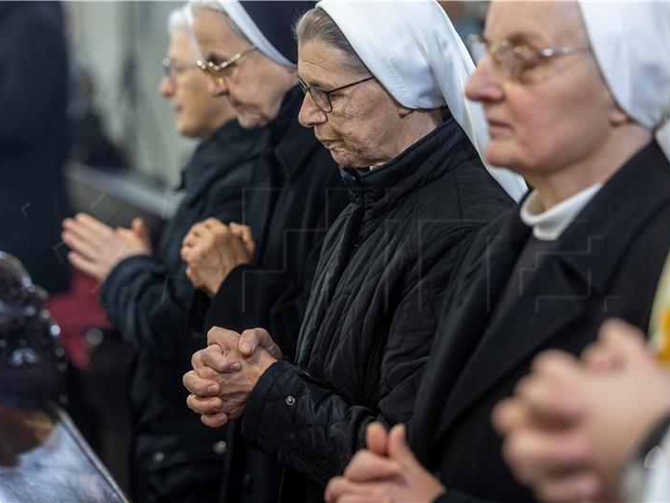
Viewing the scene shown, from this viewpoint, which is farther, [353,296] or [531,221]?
[353,296]

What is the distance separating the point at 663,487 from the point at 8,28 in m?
4.35

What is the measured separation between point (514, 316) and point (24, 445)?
2038 millimetres

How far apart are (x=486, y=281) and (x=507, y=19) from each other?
1.37 ft

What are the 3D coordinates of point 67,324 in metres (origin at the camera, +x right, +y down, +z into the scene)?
(-1.08, 0.29, 4.73)

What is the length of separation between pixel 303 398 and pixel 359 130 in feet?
1.84

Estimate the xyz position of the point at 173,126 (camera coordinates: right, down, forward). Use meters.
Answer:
(-1.05, -0.81, 7.64)

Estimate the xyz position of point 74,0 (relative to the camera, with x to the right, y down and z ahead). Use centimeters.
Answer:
(-227, -218, 1022)

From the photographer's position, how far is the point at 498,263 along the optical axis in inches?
75.9

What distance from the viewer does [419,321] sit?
2.16m

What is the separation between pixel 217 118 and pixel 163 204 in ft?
7.11

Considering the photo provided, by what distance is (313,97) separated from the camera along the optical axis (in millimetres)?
2474

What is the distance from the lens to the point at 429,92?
7.99 feet

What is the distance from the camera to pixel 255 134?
3.34 m

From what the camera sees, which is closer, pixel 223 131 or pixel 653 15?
pixel 653 15

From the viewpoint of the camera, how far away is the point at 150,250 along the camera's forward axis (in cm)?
368

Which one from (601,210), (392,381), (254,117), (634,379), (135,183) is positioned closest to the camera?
(634,379)

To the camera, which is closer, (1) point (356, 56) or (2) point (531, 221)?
(2) point (531, 221)

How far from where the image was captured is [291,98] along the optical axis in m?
3.09

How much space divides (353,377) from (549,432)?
93cm

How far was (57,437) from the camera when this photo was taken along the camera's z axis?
3491 millimetres

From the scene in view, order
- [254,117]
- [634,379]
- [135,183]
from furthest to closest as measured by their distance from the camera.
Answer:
1. [135,183]
2. [254,117]
3. [634,379]

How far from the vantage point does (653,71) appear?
5.87 ft
